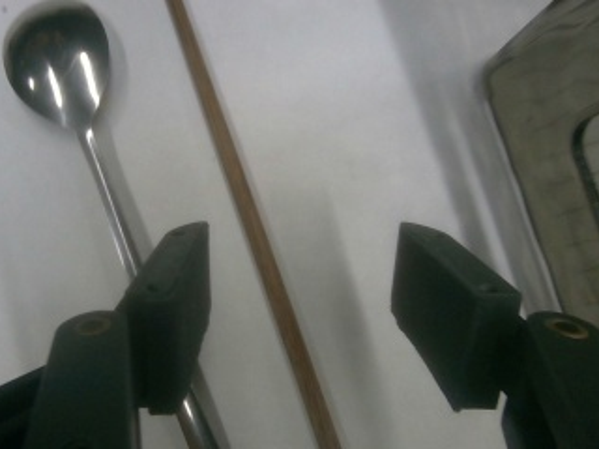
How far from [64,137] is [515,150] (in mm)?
155

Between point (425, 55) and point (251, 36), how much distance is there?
0.063m

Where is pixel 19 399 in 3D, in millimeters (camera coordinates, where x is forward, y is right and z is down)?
(58, -42, 26)

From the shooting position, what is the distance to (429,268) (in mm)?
86

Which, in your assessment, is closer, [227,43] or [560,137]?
[560,137]

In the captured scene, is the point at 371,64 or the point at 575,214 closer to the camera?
the point at 575,214

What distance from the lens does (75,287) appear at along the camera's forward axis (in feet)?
0.439

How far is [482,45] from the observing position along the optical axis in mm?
152

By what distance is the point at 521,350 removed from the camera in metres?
0.069

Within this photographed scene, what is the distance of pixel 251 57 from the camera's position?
14.5cm

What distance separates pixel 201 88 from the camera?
142 millimetres

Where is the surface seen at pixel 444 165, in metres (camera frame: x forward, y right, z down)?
(0.148, 0.051, -0.021)

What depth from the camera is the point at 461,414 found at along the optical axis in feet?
0.469

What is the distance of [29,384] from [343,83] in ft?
0.423

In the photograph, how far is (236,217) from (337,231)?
35 mm

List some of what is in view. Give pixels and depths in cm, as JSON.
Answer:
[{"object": "chopstick", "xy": [253, 229], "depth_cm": 14.0}]

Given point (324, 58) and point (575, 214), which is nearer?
point (575, 214)

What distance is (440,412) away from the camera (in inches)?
5.61
